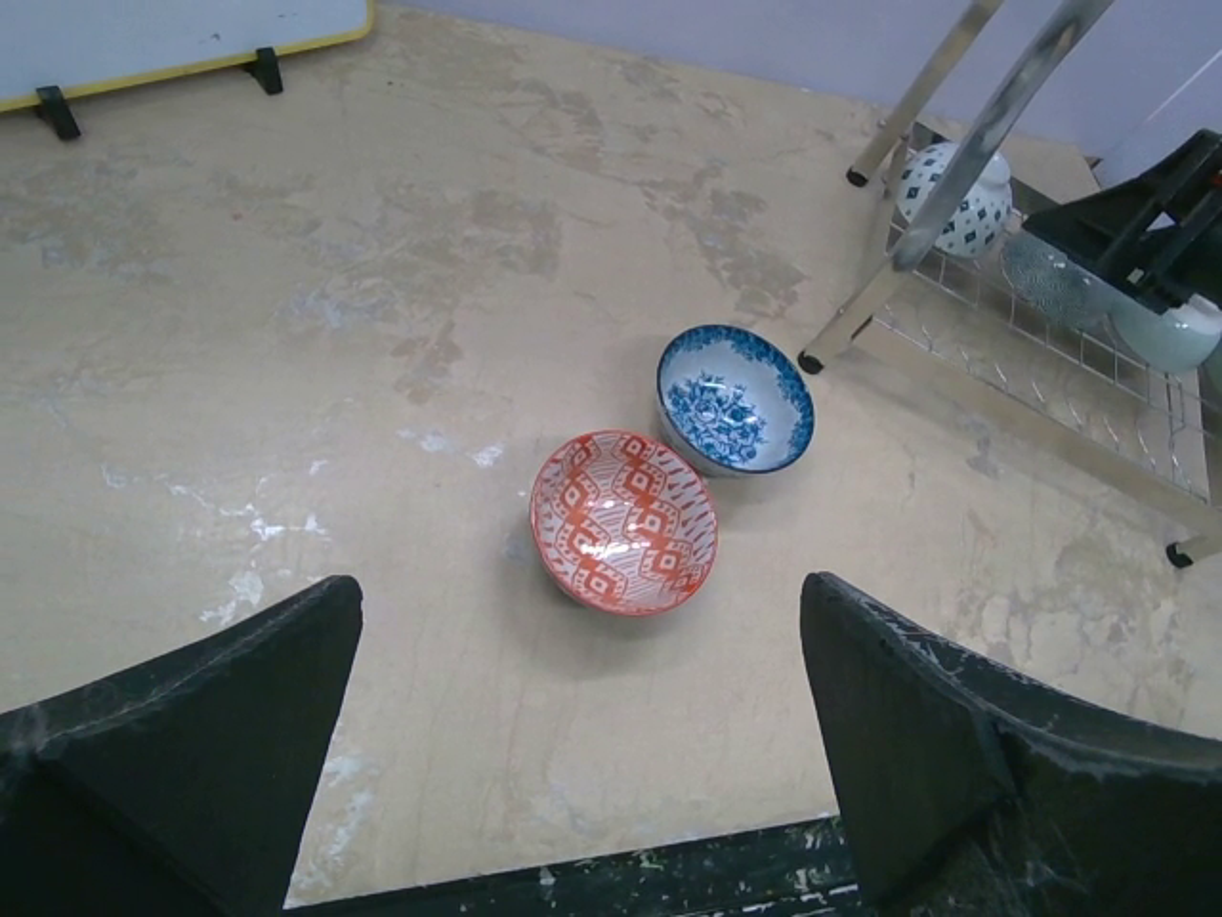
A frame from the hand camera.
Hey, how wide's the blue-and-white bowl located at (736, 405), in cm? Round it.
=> Width-wise, the blue-and-white bowl located at (736, 405) comes in at 11 cm.
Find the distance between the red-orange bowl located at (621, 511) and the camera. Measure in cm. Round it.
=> In this image, the depth of the red-orange bowl located at (621, 511) is roughly 50 cm.
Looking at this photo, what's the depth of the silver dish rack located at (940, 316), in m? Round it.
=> In this image, the depth of the silver dish rack located at (940, 316) is roughly 0.71 m.
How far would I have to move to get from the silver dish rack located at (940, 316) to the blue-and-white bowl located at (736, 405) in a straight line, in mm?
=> The segment joining the silver dish rack located at (940, 316) and the blue-and-white bowl located at (736, 405) has a length of 279 mm.
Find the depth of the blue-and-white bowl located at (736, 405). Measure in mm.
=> The camera is separated from the blue-and-white bowl located at (736, 405) by 564 mm.
